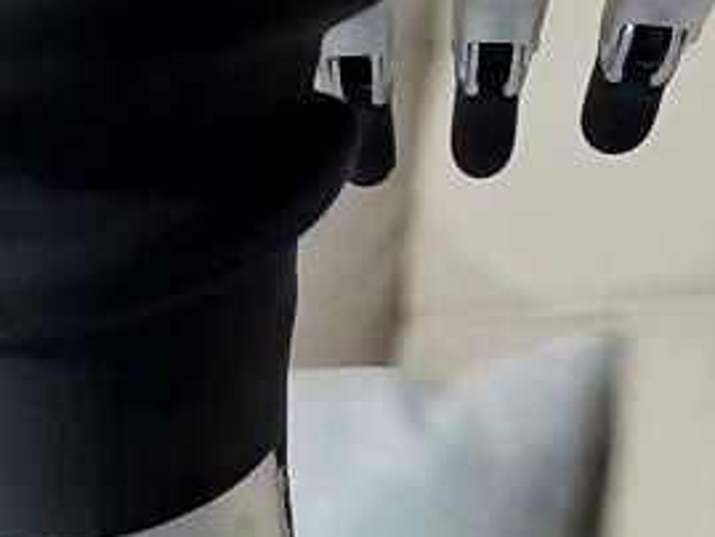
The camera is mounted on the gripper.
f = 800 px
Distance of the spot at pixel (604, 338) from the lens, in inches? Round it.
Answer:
16in
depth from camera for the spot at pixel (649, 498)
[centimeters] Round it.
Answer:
35cm
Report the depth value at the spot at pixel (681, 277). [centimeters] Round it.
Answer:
36cm
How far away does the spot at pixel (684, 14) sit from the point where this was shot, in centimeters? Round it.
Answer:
15cm
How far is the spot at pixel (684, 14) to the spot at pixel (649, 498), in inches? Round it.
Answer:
10in
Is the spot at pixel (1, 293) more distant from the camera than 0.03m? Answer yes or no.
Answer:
Yes
